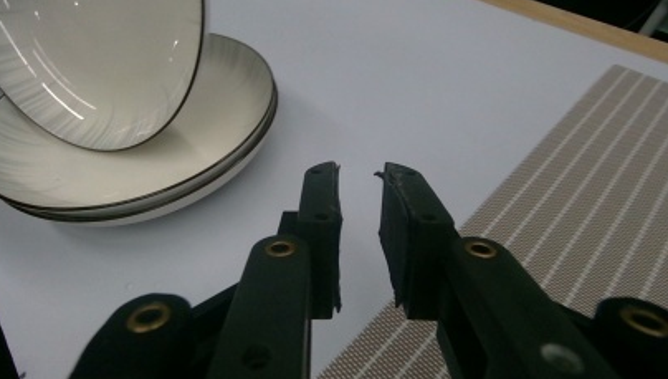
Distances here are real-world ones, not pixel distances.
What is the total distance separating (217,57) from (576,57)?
31.9 cm

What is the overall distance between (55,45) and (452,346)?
0.982 feet

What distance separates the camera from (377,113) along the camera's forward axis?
27.7cm

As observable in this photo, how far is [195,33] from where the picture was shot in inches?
8.15

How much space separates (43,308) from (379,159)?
206 mm

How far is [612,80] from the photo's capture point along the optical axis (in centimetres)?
30.2

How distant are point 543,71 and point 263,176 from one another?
0.850ft

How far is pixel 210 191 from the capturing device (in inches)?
7.88

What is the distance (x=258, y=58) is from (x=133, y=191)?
4.92 inches

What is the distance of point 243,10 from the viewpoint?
0.386m

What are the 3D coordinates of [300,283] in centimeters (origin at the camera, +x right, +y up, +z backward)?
(-0.6, -1.7, -6.3)

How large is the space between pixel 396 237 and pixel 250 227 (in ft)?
0.449

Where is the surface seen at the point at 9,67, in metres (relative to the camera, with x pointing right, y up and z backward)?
(-0.218, 0.082, -0.236)

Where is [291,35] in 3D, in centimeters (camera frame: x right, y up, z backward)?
(-4.2, 15.2, -35.3)

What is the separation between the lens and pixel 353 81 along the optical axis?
11.96 inches

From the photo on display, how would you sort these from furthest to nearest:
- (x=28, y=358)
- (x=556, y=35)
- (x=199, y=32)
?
1. (x=556, y=35)
2. (x=199, y=32)
3. (x=28, y=358)

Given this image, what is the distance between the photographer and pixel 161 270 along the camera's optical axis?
193 mm

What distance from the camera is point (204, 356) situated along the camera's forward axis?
0.063 m

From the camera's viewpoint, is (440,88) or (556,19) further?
(556,19)

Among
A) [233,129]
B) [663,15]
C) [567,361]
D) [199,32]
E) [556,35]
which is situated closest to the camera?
[567,361]

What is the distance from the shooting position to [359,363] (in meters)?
0.164

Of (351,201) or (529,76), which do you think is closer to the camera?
(351,201)

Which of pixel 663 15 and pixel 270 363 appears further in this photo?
pixel 663 15
